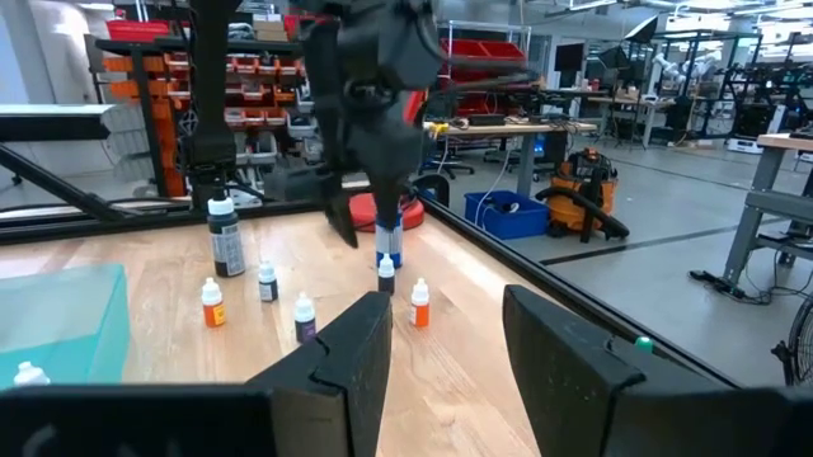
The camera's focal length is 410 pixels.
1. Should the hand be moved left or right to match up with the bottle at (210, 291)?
left
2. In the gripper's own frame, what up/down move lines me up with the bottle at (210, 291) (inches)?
5.6 in down
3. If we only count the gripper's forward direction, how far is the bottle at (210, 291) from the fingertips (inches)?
10.2 in
